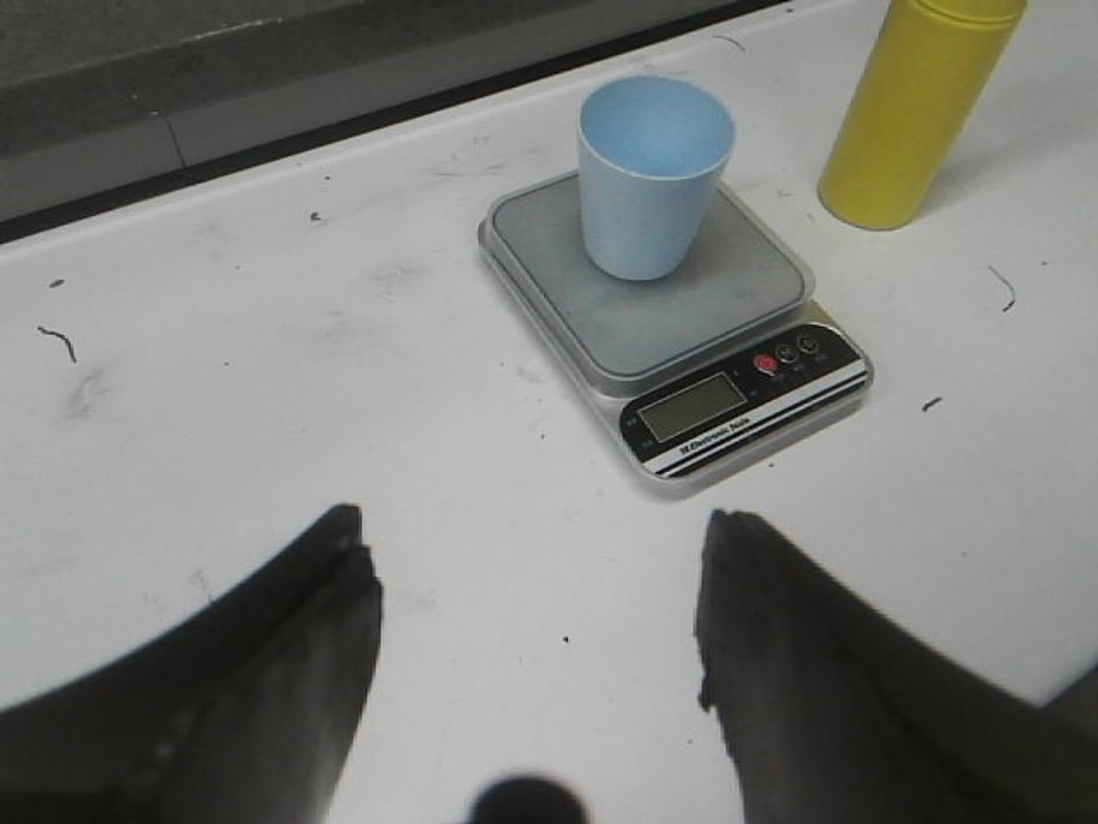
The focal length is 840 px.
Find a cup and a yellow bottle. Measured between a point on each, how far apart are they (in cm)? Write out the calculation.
Cup: pixel (657, 136), depth ≈ 43.5 cm
Yellow bottle: pixel (939, 47), depth ≈ 43.6 cm
Difference in the image plane ≈ 15.1 cm
Depth difference = 43.6 - 43.5 = 0.1 cm
Straight-line distance = √(difference in the image plane² + depth difference²) = √(15.1² + 0.1²) = 15.1 cm
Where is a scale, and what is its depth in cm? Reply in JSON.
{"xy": [711, 364], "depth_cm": 43.8}
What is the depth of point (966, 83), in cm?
45.2
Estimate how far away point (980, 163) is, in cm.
58.2
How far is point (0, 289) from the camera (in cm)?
47.3
